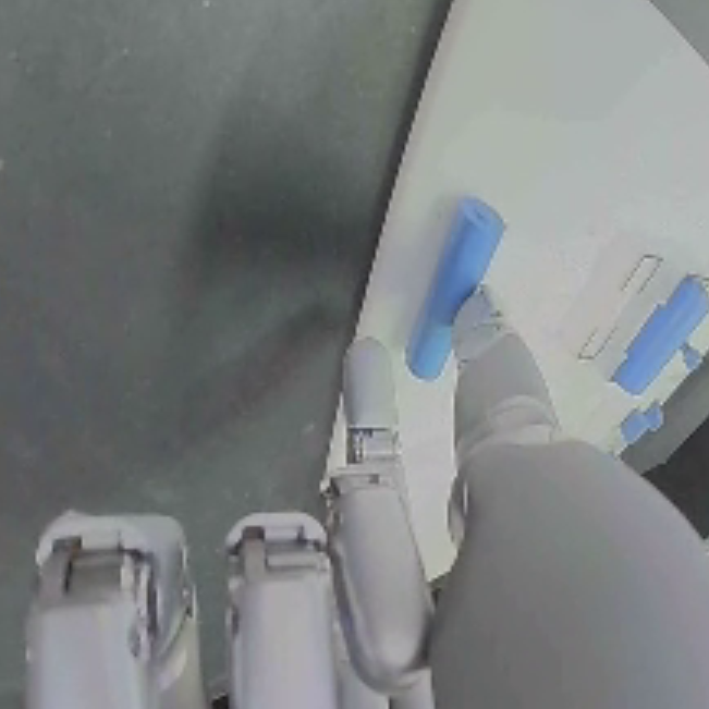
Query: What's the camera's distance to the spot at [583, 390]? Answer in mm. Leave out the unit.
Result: 247
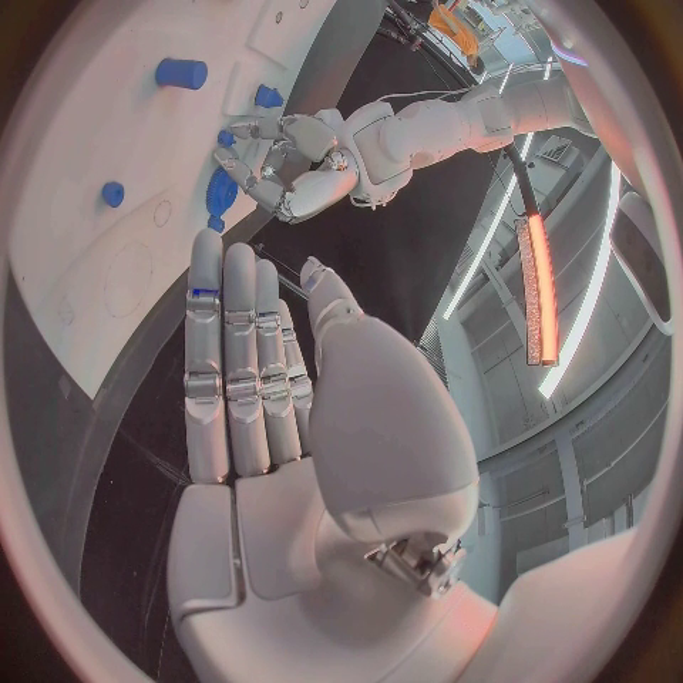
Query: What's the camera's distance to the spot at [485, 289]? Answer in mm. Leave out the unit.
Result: 2821
